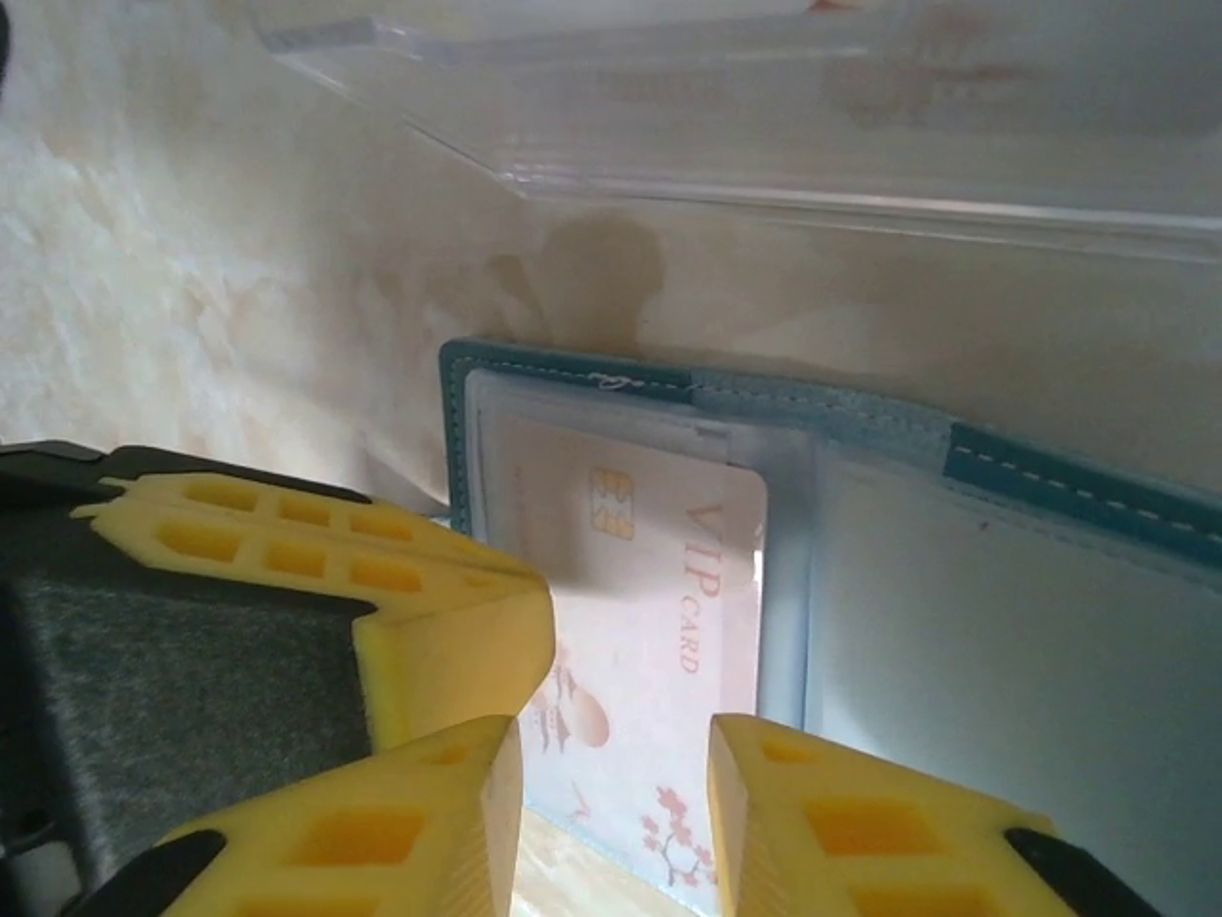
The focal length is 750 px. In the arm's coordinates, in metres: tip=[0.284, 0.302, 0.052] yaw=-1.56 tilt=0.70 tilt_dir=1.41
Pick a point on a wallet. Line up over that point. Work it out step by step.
Wallet: at (978, 606)
Going straight down, the gripper lands at: (738, 647)
Error right in the picture ≈ 0.030 m
Error up in the picture ≈ 0.015 m
Picture right, in the arm's axes = (cos(yaw), sin(yaw)) = (cos(-1.56), sin(-1.56)) = (0.011, -1.000)
Picture up, in the arm's axes = (-sin(yaw), cos(yaw)) = (1.000, 0.011)
Move = error right × picture right + error up × picture up = 0.030 × (0.011, -1.000) + 0.015 × (1.000, 0.011) = (0.015, -0.030) m
New position = tip + move = (0.284, 0.302) + (0.015, -0.030) = (0.299, 0.272) m
Length of the move = √(0.015² + (-0.030)²) = 0.034 m
Already lined up (within 0.02 m)? 0.034 ≥ 0.02, so no
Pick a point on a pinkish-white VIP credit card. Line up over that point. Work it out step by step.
Pinkish-white VIP credit card: at (642, 535)
Going straight down, the gripper lands at: (738, 647)
Error right in the picture ≈ -0.019 m
Error up in the picture ≈ 0.013 m
Picture right, in the arm's axes = (cos(yaw), sin(yaw)) = (cos(-1.56), sin(-1.56)) = (0.011, -1.000)
Picture up, in the arm's axes = (-sin(yaw), cos(yaw)) = (1.000, 0.011)
Move = error right × picture right + error up × picture up = -0.019 × (0.011, -1.000) + 0.013 × (1.000, 0.011) = (0.013, 0.019) m
New position = tip + move = (0.284, 0.302) + (0.013, 0.019) = (0.297, 0.321) m
Length of the move = √(0.013² + 0.019²) = 0.023 m
Already lined up (within 0.02 m)? 0.023 ≥ 0.02, so no
